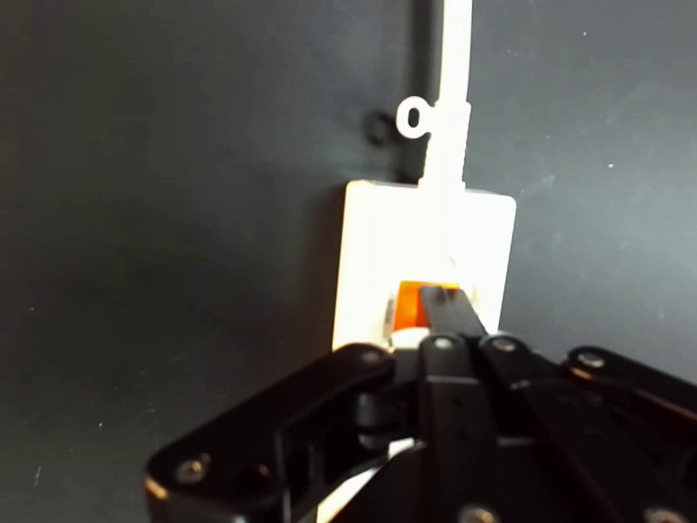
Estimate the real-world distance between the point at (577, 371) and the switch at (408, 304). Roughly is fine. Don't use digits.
Six centimetres
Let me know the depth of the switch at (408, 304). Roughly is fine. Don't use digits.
Seventeen centimetres
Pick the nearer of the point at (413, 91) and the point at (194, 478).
The point at (194, 478)
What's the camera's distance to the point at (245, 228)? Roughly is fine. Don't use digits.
Twenty centimetres
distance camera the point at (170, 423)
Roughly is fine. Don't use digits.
Twenty-one centimetres
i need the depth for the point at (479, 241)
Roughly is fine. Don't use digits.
Nineteen centimetres
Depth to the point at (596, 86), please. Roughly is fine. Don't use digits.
Twenty-one centimetres
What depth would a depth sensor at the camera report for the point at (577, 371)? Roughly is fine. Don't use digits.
Twelve centimetres
